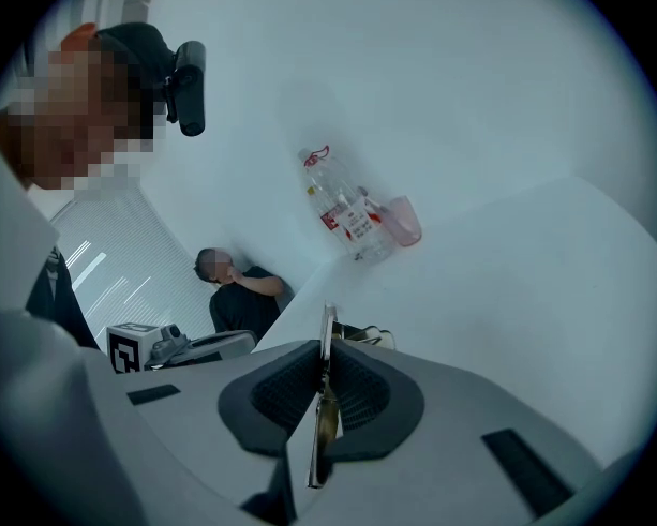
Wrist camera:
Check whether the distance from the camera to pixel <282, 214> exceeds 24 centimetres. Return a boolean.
True

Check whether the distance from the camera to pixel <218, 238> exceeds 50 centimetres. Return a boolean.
True

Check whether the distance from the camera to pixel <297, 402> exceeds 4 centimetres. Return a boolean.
True

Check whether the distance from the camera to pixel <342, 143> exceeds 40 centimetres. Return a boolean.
False

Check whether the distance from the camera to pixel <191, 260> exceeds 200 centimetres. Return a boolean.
False

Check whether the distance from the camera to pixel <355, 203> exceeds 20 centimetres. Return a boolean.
True

